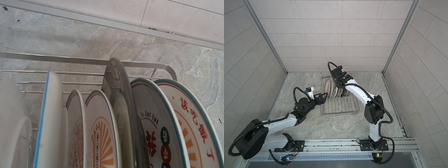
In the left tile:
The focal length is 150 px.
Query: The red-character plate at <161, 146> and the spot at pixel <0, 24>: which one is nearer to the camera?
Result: The red-character plate at <161, 146>
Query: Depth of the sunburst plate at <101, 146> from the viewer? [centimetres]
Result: 14.9 centimetres
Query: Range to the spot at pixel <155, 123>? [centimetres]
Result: 15.7 centimetres
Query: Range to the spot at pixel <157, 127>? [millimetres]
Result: 158 millimetres
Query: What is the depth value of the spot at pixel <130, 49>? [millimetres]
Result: 372 millimetres
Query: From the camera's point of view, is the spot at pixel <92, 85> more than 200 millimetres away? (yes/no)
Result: Yes
